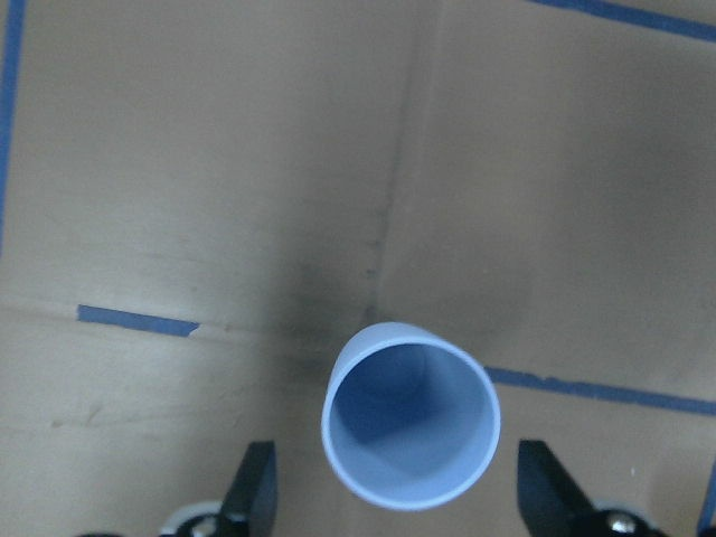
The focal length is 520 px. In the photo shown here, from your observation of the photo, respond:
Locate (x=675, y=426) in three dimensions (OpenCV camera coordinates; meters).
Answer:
(0.209, 0.107, 0.345)

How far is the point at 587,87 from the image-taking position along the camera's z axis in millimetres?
326

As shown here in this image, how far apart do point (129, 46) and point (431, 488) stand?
0.301 metres

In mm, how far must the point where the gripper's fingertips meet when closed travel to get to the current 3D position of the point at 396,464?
115

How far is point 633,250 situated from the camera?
33.5cm

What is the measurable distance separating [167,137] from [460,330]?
8.63 inches

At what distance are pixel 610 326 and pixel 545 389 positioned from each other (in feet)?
0.195

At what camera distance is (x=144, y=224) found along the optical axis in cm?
32.0

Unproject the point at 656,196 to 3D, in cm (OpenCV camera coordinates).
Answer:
(18.9, -4.6, 33.3)

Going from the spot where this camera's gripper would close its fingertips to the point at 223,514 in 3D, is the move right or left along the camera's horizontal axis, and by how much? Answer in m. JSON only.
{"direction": "left", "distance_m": 0.042}

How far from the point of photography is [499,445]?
34.1 cm

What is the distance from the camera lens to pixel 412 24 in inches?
12.52

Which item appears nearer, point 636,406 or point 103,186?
point 103,186

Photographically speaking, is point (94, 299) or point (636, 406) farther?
point (636, 406)

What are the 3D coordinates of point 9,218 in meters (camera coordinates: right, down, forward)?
(-0.216, -0.030, 0.316)

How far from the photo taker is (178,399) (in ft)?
1.078

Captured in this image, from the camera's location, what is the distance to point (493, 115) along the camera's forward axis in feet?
1.065

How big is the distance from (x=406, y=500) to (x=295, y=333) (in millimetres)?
130

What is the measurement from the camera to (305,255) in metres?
0.326

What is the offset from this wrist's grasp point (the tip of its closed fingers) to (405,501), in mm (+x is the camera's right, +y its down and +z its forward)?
(7, 47, 73)

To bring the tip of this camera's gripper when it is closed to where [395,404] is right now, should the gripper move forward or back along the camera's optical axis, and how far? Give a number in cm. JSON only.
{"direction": "forward", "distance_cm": 16.9}

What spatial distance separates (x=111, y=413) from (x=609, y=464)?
327 mm

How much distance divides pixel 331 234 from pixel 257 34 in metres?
0.129

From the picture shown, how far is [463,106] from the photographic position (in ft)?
1.061
